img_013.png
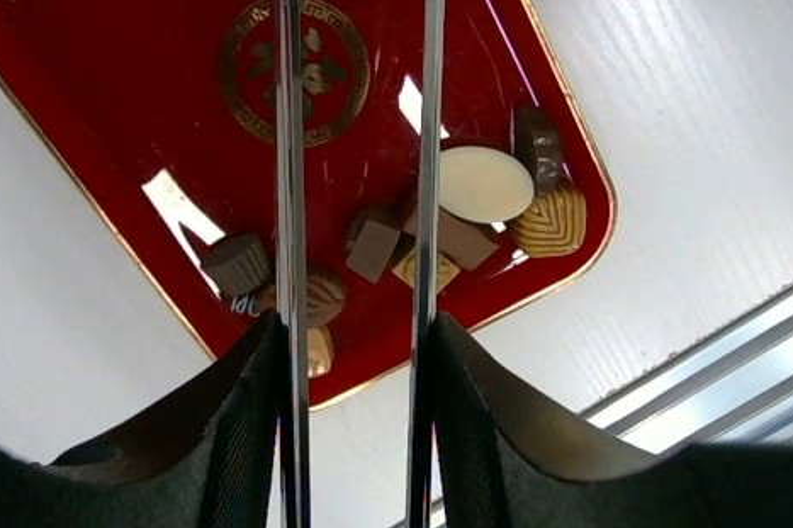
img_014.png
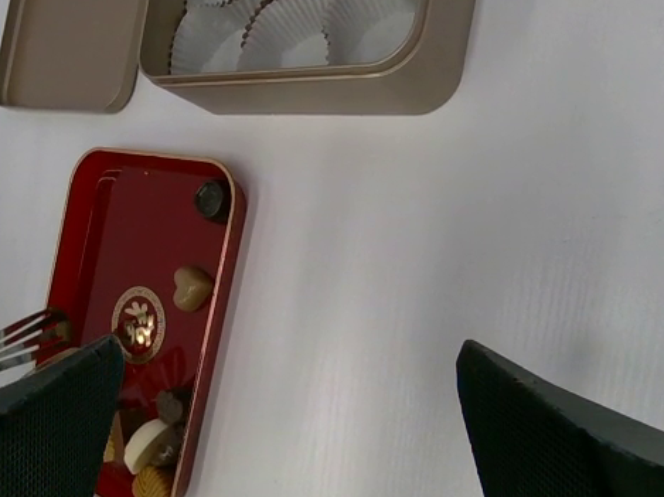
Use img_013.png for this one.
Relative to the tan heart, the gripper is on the left.
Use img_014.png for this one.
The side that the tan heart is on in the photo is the left.
